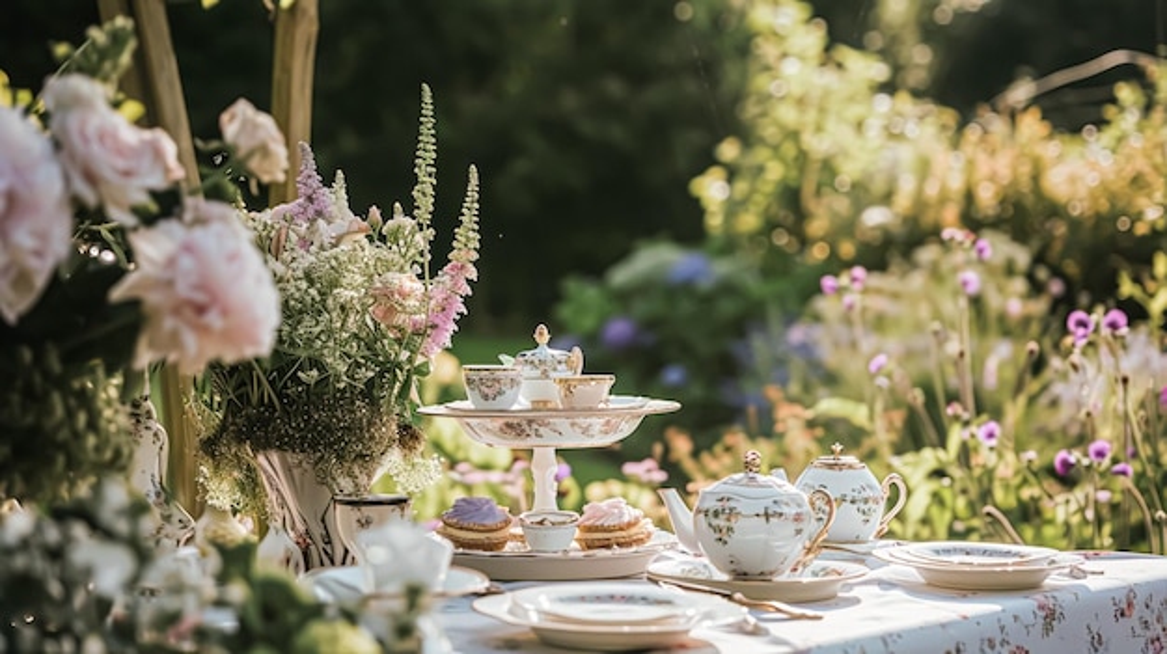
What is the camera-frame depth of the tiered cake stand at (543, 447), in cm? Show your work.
Opposite edges: (419, 410), (678, 410)
True size across the line of sight ≈ 36.5 cm
Apparent size = 678 − 419 = 259 px
Focal length ≈ 1630 px
Distance = focal length × true size ÷ apparent size = 1630 × 36.5 ÷ 259 = 229.7 cm
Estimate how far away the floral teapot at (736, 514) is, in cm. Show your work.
Opposite edges: (690, 553), (828, 491)
True size across the line of sight ≈ 18.1 cm
Apparent size = √((828 − 690)² + (553 − 491)²) = 151 px
Distance = focal length × true size ÷ apparent size = 1630 × 18.1 ÷ 151 = 195.4 cm
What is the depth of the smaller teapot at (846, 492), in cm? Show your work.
Opposite edges: (806, 466), (887, 527)
True size across the line of sight ≈ 14.7 cm
Apparent size = √((887 − 806)² + (527 − 466)²) = 101 px
Distance = focal length × true size ÷ apparent size = 1630 × 14.7 ÷ 101 = 237.2 cm
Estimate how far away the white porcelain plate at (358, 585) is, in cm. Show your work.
Opposite edges: (313, 587), (485, 575)
True size across the line of sight ≈ 16.4 cm
Apparent size = √((485 − 313)² + (587 − 575)²) = 172 px
Distance = focal length × true size ÷ apparent size = 1630 × 16.4 ÷ 172 = 155.4 cm
